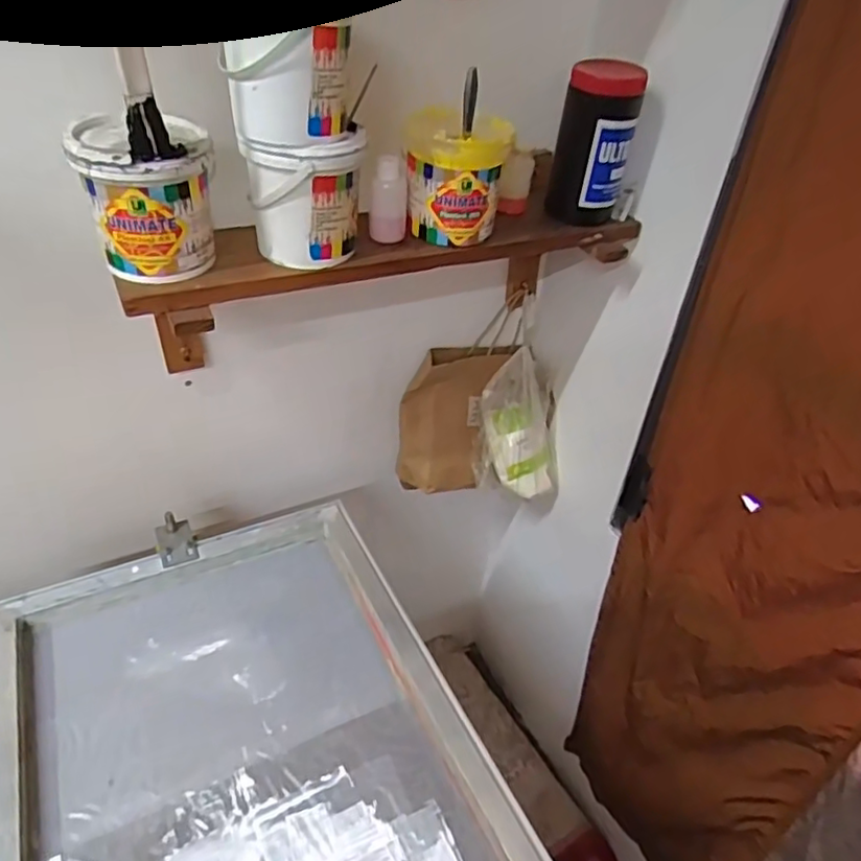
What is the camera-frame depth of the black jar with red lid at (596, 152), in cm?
80.5
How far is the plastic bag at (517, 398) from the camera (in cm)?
110.9
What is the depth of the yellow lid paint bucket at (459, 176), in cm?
74.0
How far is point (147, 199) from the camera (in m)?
0.59
